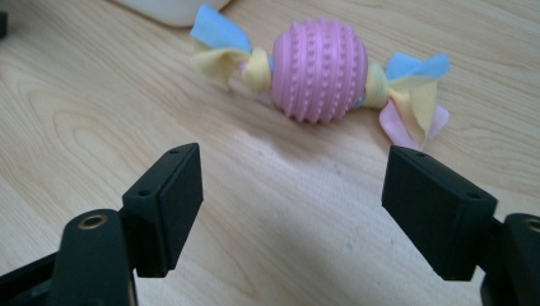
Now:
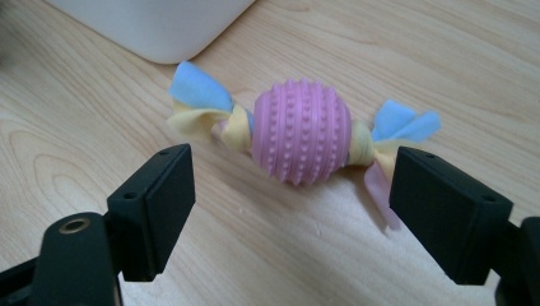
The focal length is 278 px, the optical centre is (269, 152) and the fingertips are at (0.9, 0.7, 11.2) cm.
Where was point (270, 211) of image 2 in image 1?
[289, 153]
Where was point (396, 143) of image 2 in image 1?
[410, 80]
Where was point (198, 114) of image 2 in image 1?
[219, 53]
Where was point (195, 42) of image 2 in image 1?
[209, 3]
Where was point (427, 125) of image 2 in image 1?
[438, 65]
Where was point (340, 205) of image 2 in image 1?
[357, 145]
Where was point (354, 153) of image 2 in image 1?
[370, 92]
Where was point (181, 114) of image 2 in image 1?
[202, 54]
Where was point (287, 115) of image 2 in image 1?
[308, 53]
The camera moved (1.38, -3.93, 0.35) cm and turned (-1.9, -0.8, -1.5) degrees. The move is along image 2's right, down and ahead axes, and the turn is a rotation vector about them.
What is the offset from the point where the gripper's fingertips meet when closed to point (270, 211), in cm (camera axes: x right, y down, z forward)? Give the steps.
In image 1: (289, 153)
Lens distortion: small
With the camera's turn undone = (289, 153) rotated by (1.9, 0.8, 1.5) degrees = (293, 144)
Disparity in y = 144 - 211 = -67 px
Pixels from centre = 144 - 152 = -8 px
Depth = (focal length * move down - pixels from centre * move ahead) / disparity = (278 * (-3.93) - (-8) * 0.35) / (-67) = (-1092.54 - (-2.8)) / (-67) = -1089.74 / (-67) = 16.3 cm
Right of the camera = (x - centre x) * depth / focal length = (270 - 269) * 16.3 / 278 = 0.1 cm
Down from the camera = (y - centre y) * depth / focal length = (211 - 152) * 16.3 / 278 = 3.5 cm
From the fingertips = (right, down, depth) - fingertips = (0.1, 3.5, 16.3) - (0.9, 0.7, 11.2) = (-0.8, 2.8, 5.1) cm
Is that point where the fingertips would close? no
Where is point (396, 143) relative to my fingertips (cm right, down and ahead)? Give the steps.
In image 1: (410, 80)
Lens distortion: small
With the camera's turn undone = (410, 80) rotated by (1.9, 0.8, 1.5) degrees = (418, 73)
Disparity in y = 73 - 143 = -70 px
Pixels from centre = 73 - 152 = -79 px
Depth = (focal length * move down - pixels from centre * move ahead) / disparity = (278 * (-3.93) - (-79) * 0.35) / (-70) = (-1092.54 - (-27.65)) / (-70) = -1064.89 / (-70) = 15.2 cm
Right of the camera = (x - centre x) * depth / focal length = (396 - 269) * 15.2 / 278 = 6.9 cm
Down from the camera = (y - centre y) * depth / focal length = (143 - 152) * 15.2 / 278 = -0.5 cm
From the fingertips = (right, down, depth) - fingertips = (6.9, -0.5, 15.2) - (0.9, 0.7, 11.2) = (6.0, -1.2, 4.0) cm
Is that point where the fingertips would close? no
